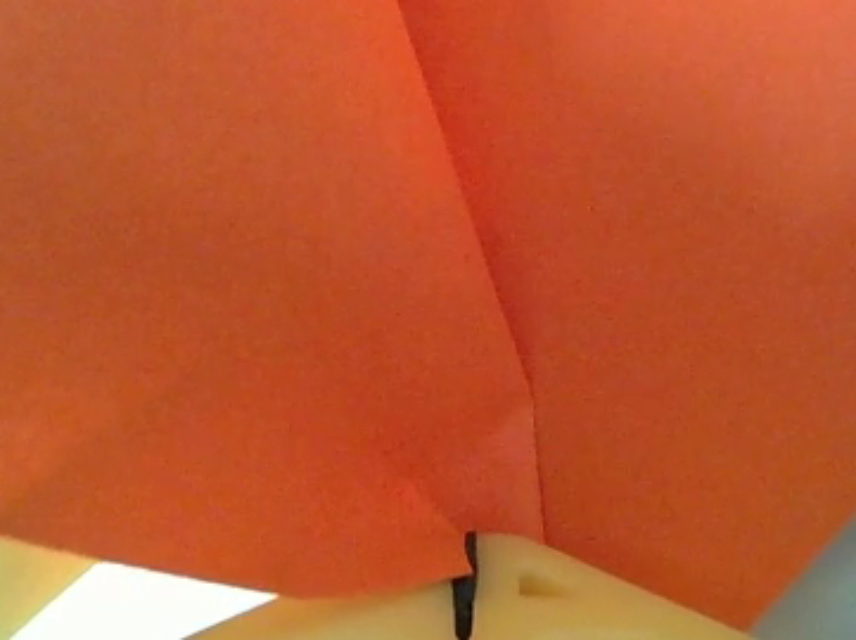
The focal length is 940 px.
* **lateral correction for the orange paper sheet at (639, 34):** Right.
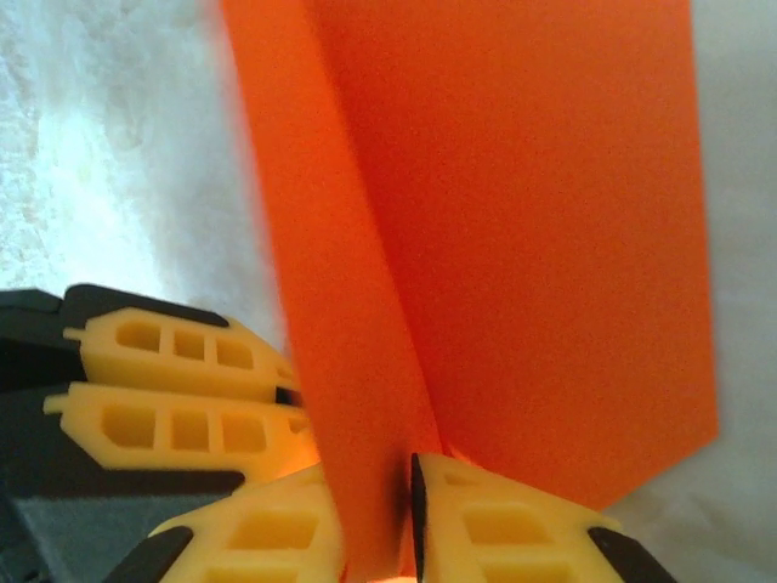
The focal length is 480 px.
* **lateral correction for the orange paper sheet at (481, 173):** Right.
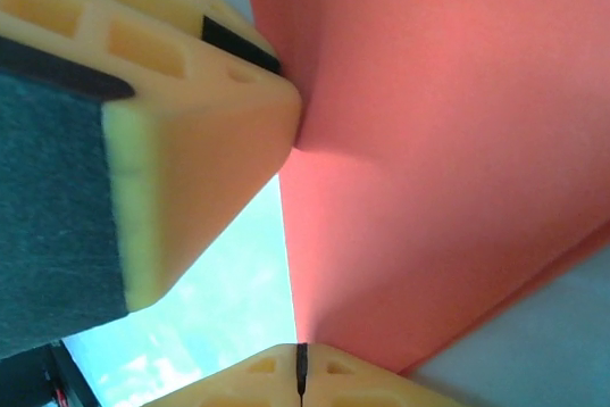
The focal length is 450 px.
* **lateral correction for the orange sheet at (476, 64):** Right.
